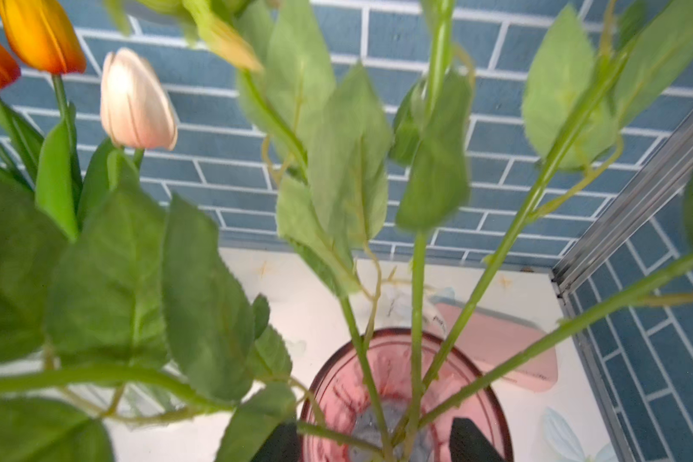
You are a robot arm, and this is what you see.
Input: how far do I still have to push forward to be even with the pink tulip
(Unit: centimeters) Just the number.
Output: 11
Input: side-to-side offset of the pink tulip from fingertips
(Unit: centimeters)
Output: 13 left
